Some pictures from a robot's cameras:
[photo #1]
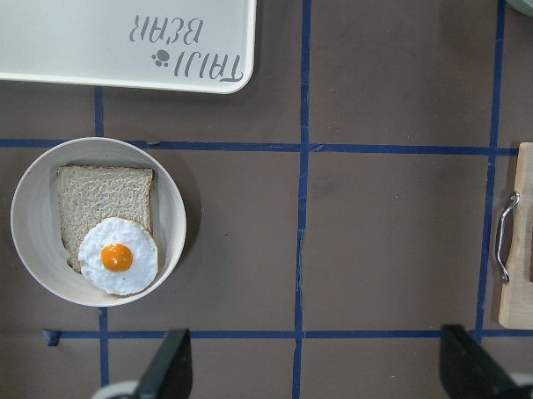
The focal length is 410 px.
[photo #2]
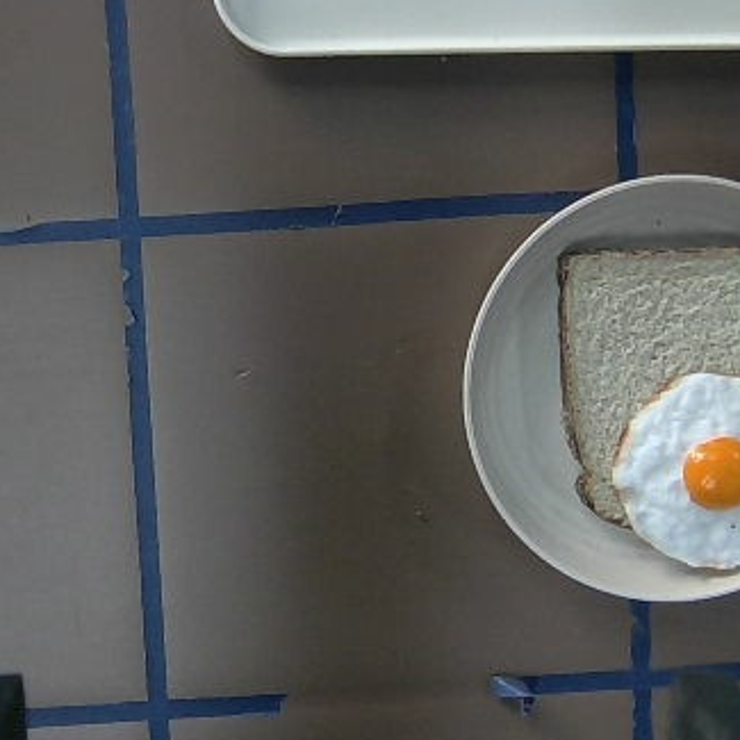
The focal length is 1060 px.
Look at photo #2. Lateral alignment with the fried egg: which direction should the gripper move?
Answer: Right.
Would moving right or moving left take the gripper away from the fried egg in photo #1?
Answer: Right.
